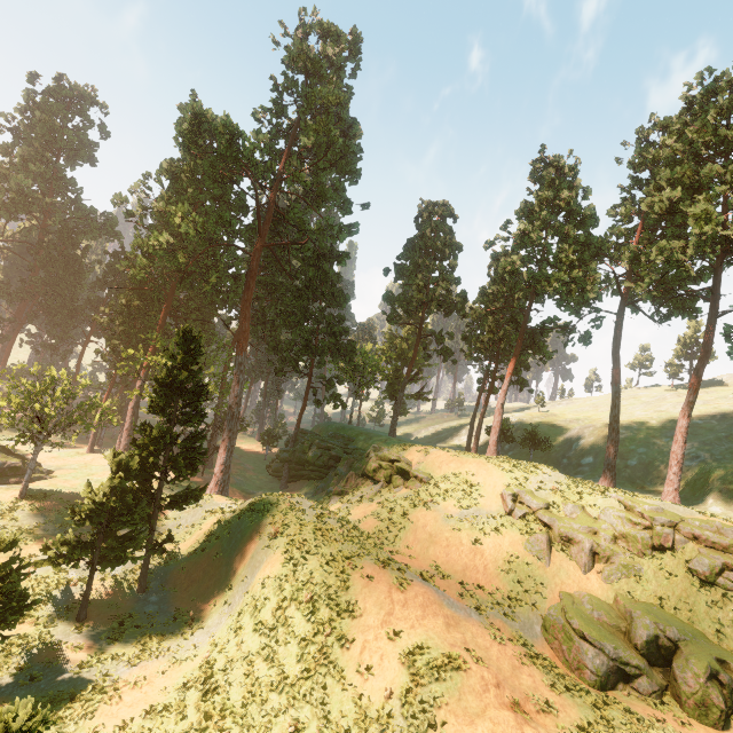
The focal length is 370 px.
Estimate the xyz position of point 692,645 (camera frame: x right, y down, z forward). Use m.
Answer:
(15.24, 13.04, 17.14)

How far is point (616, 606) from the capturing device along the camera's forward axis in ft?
66.0

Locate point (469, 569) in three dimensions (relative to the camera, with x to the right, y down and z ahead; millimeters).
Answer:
(6393, 12680, 22859)

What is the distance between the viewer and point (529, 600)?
2130cm

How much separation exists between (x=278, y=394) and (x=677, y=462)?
181 feet

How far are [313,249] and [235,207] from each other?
11.2 meters

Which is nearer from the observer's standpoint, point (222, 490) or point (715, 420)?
point (222, 490)

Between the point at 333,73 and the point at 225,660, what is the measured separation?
53660 millimetres

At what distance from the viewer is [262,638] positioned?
55.2ft

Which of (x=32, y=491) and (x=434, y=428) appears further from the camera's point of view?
(x=434, y=428)

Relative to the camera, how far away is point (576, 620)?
1816cm

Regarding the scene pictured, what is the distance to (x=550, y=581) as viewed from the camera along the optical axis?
22016mm

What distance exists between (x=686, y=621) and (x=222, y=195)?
5321 centimetres

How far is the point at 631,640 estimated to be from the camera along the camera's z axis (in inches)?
701

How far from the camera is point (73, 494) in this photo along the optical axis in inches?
1199

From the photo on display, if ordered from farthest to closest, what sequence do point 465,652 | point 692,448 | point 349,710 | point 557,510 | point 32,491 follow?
point 692,448, point 32,491, point 557,510, point 465,652, point 349,710

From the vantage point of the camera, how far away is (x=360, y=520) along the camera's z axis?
27.7 m

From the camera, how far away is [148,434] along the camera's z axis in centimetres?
2231

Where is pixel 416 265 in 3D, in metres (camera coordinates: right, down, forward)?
(5.93, -12.06, 43.59)

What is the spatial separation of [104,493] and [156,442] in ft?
11.8

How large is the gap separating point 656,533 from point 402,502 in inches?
625

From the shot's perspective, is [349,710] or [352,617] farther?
[352,617]

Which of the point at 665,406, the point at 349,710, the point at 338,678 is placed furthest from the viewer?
the point at 665,406
